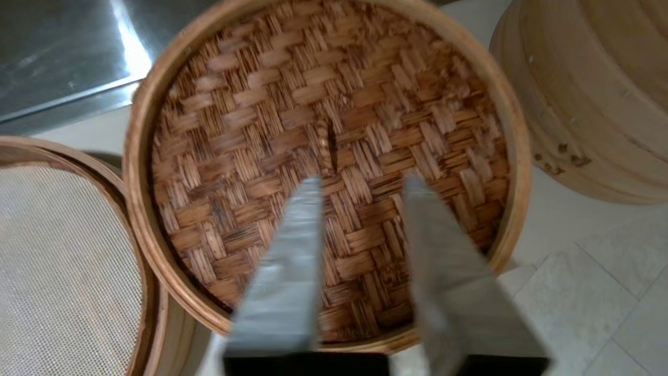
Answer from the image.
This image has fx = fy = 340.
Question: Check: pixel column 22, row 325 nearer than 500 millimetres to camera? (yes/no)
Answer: yes

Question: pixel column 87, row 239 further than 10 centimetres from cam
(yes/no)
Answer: yes

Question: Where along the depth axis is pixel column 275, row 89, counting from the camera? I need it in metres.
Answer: 0.237 metres

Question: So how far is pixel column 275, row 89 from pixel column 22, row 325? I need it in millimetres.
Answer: 284 millimetres

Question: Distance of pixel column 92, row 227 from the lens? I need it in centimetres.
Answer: 28.9 centimetres

